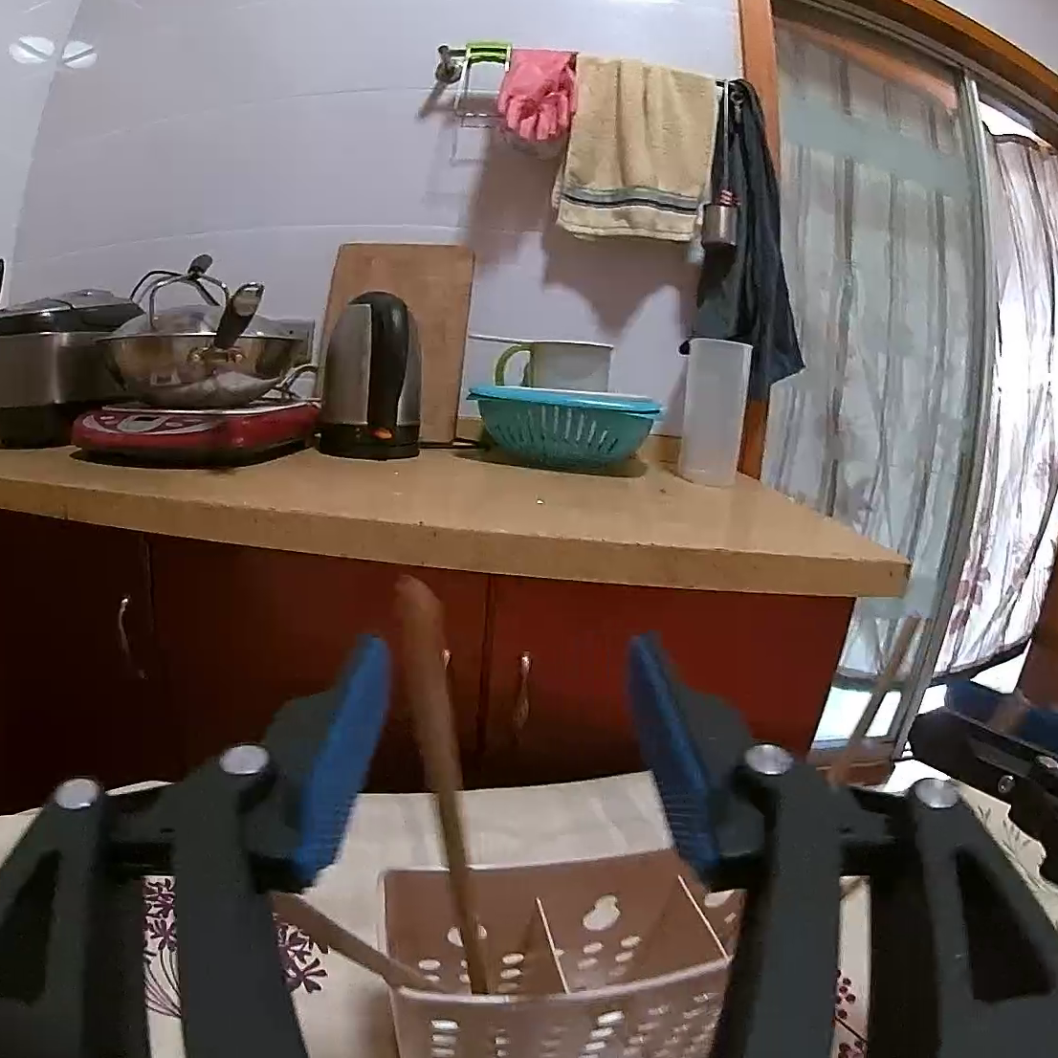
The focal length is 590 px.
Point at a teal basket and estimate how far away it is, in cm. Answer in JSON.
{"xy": [539, 425], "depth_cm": 79.6}
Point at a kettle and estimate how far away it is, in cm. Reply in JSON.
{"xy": [368, 416], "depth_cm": 77.1}
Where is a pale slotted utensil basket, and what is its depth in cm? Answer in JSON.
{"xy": [607, 956], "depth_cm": 21.3}
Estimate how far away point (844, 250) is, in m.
1.155
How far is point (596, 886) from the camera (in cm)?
19.9
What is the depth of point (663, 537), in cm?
52.0
